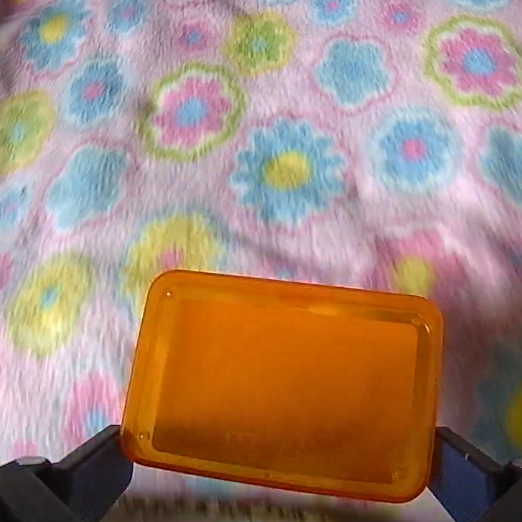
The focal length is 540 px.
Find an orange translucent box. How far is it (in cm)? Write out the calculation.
Pixel: (256, 381)
Opposite edges: (132, 367), (436, 403)
Span in pixels = sqrt((436 - 132)^2 + (403 - 367)^2) = 306 px
Physical span: about 7.6 cm
Depth = focal length * physical span / span in pixels = 540 * 7.6 / 306 = 13.4 cm
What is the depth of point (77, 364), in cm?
23.5
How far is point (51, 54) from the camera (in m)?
0.342
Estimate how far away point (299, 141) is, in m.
0.294
